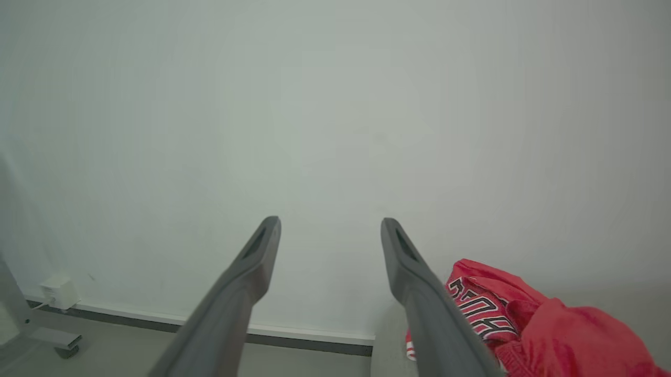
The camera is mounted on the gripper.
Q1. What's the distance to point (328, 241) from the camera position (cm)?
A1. Roughly 60.3 cm.

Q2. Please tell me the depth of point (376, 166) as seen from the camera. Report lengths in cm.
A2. It's roughly 52.4 cm from the lens.

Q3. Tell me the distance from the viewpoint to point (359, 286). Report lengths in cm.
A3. About 63.7 cm from the camera.

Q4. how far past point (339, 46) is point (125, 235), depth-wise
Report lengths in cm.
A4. Approximately 23.5 cm.

